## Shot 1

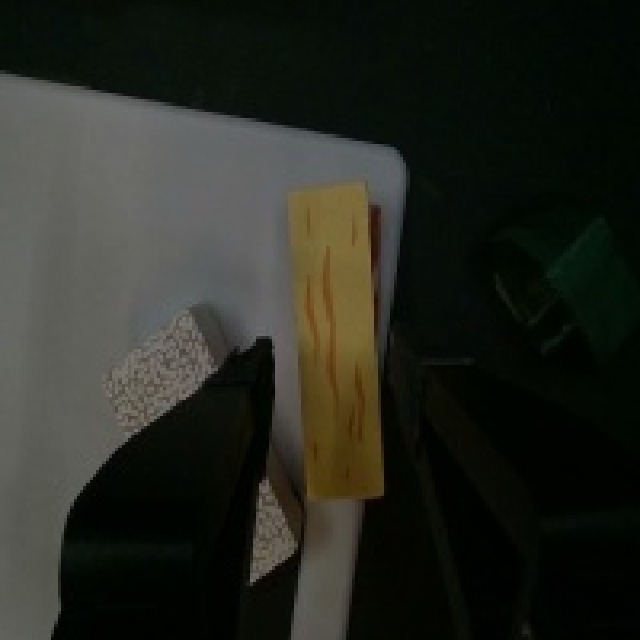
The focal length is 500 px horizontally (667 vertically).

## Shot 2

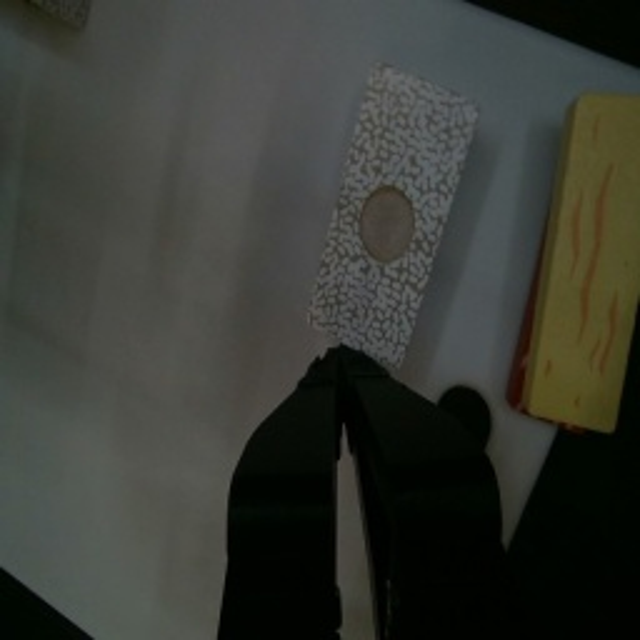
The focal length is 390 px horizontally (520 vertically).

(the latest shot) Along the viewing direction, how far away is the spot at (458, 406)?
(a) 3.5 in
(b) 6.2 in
(b)
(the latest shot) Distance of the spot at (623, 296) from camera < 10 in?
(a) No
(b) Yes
(b)
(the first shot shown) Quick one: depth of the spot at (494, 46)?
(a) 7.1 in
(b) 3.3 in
(a)
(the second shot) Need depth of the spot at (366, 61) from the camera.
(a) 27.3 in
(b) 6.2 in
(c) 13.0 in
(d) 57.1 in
(b)
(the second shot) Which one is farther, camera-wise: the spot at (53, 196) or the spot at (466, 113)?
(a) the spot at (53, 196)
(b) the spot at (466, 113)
(a)
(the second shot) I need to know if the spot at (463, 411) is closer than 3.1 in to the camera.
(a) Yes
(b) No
(b)
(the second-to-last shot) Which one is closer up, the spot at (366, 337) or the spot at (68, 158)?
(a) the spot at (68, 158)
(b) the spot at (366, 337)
(b)
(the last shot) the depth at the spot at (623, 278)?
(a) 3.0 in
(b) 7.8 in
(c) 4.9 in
(c)
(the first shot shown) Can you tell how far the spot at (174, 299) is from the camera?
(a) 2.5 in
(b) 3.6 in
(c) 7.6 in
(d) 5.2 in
(c)
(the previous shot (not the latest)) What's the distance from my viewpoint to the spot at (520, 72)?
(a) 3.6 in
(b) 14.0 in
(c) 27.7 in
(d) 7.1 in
(d)
